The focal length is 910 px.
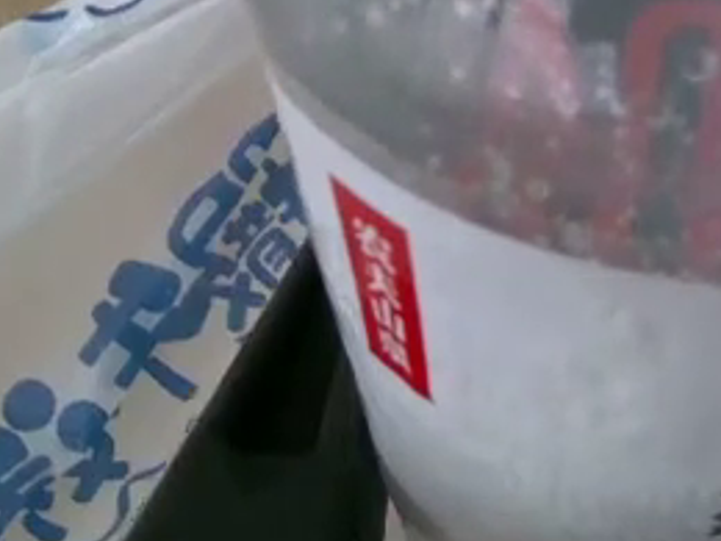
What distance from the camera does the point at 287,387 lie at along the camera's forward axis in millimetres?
89

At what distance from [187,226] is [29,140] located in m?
0.031

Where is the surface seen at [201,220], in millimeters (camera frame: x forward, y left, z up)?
(178, 29, 10)

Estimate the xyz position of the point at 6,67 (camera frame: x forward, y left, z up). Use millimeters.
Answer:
(161, 57, 34)

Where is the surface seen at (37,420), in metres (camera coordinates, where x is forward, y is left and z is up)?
(0.176, 0.056, -0.026)

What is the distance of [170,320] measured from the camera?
0.600ft

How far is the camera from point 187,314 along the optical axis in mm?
184

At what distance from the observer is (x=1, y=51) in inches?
6.40

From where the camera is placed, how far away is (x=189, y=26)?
0.534ft

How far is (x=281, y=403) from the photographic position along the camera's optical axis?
0.087 meters

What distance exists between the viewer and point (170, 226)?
17.6 cm

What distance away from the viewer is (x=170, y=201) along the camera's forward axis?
0.570ft

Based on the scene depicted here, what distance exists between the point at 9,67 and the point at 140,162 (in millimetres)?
25

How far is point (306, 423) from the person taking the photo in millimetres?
85
